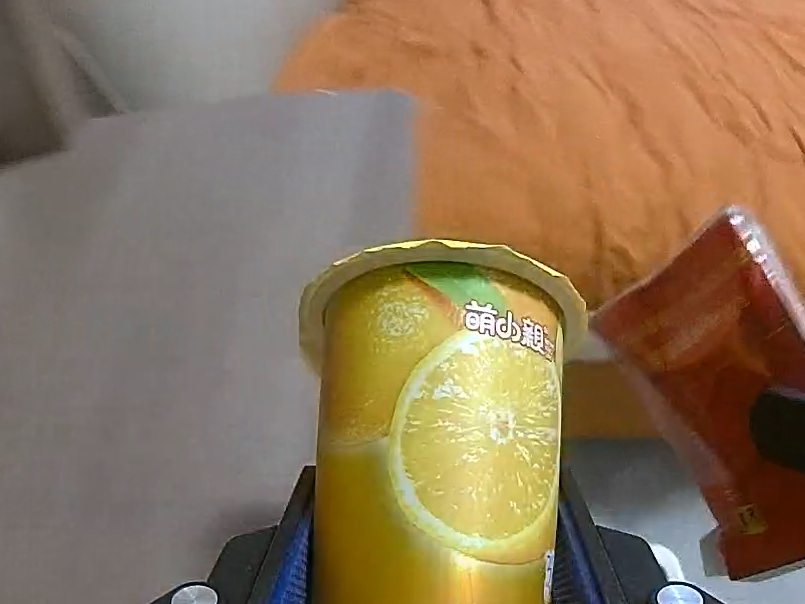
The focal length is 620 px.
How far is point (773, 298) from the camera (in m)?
0.125
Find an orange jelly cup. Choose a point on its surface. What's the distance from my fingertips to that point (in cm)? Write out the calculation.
Where the fingertips would meet: at (429, 501), depth ≈ 13.1 cm
Orange jelly cup: at (438, 521), depth ≈ 8.4 cm
Ahead = object depth - fingertip depth = 8.4 - 13.1 = -4.7 cm
Right of the fingertips ≈ 0.1 cm
Down from the fingertips ≈ -0.9 cm
Distance = √(ahead² + right² + down²) = √((-4.7)² + 0.1² + (-0.9)²) = 4.8 cm
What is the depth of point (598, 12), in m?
1.030
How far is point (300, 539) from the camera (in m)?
0.093
